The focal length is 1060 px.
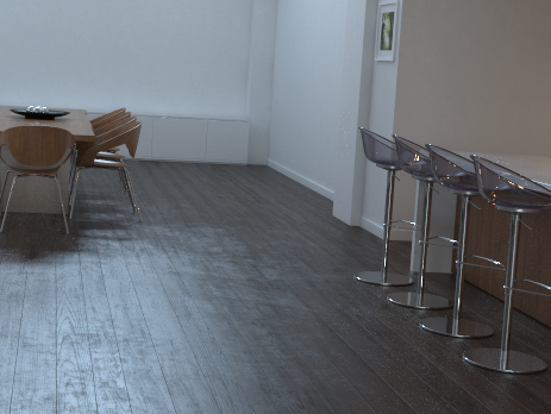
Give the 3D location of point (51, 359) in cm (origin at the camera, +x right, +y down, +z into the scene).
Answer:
(-102, 70, 479)

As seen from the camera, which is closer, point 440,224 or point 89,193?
point 440,224

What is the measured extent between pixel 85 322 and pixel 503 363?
2108mm

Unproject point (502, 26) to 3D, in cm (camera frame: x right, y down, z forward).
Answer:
(187, -150, 888)

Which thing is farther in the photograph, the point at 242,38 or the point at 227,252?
the point at 242,38

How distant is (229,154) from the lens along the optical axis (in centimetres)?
1438

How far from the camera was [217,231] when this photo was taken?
8.73m

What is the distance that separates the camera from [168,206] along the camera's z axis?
997 cm

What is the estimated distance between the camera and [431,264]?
7623 millimetres

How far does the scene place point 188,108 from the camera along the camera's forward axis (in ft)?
48.0

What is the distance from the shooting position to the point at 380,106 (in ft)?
30.0

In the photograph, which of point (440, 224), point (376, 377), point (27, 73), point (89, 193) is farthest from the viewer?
point (27, 73)

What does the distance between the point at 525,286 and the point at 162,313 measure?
222cm

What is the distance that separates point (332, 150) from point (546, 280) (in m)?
5.31

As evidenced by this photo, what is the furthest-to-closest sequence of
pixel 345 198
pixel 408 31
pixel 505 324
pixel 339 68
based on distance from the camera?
pixel 339 68 > pixel 345 198 > pixel 408 31 > pixel 505 324

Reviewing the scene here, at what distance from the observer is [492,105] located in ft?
29.4

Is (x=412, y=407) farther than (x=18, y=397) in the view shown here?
Yes

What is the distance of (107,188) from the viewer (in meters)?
11.0

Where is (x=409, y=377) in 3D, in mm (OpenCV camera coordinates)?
(612, 782, 5000)

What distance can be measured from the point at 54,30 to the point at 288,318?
9.22m

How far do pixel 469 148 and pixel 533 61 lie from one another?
90cm

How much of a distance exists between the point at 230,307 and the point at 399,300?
1.11 meters

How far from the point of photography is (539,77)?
900cm
